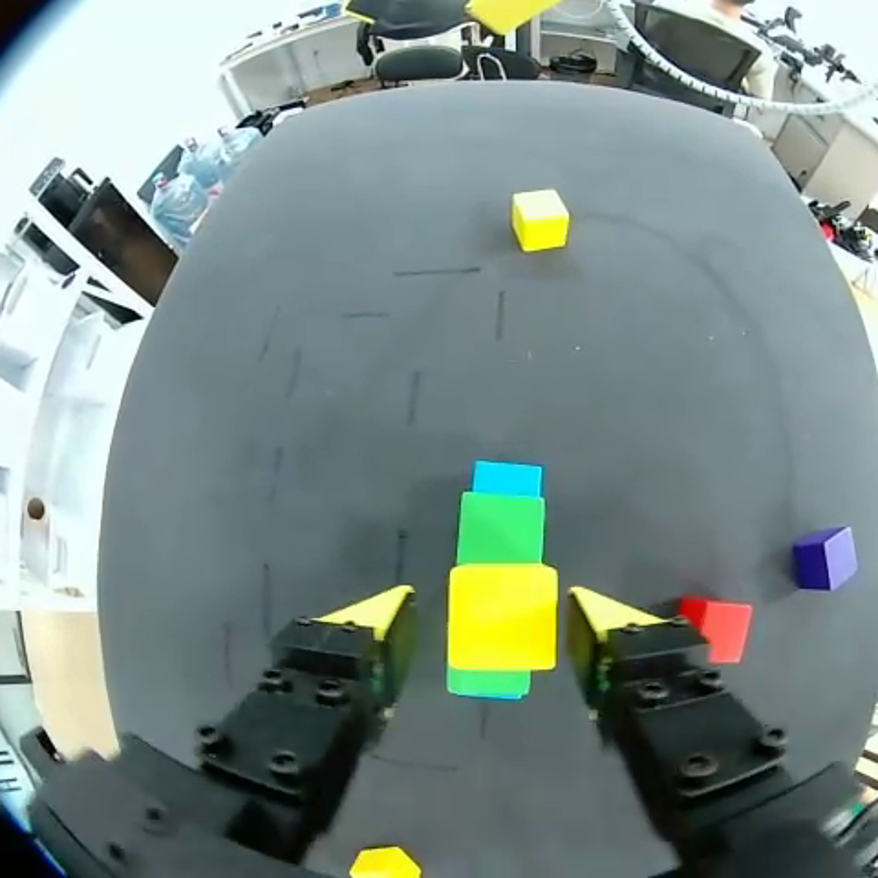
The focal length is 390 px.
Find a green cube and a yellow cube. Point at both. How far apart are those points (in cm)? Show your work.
Green cube: at (502, 529), depth ≈ 13.4 cm
Yellow cube: at (538, 211), depth ≈ 21.1 cm
Difference in the image plane ≈ 18.1 cm
Depth difference = 21.1 - 13.4 = 7.7 cm
Straight-line distance = sqrt(difference in the image plane^2 + depth difference^2) = sqrt(18.1^2 + 7.7^2) = 19.7 cm
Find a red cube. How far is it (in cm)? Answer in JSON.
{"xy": [721, 621], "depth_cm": 14.5}
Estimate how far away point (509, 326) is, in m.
0.22
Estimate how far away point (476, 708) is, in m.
0.17
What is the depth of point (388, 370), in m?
0.22
